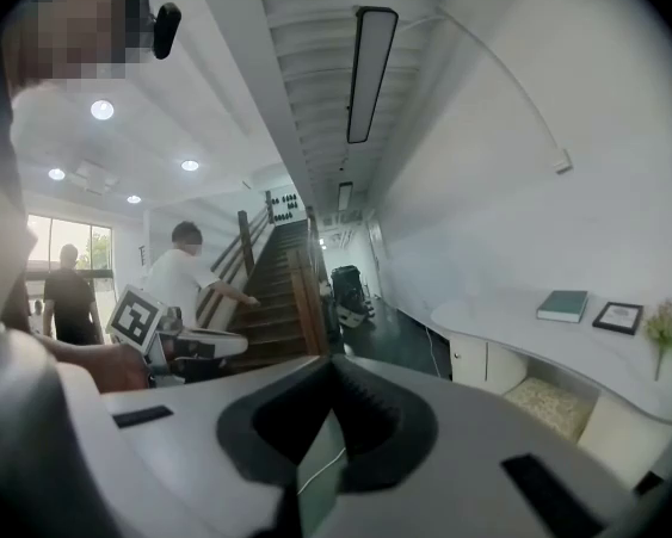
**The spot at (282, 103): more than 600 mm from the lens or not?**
Yes.

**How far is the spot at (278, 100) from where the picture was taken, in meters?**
1.005 m.

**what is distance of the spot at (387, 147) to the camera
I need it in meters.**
2.174 m.

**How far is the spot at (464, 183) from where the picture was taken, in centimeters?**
107.0 cm.

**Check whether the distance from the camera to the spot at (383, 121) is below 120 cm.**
No.

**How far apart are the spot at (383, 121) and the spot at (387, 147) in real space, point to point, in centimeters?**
50.7 cm.

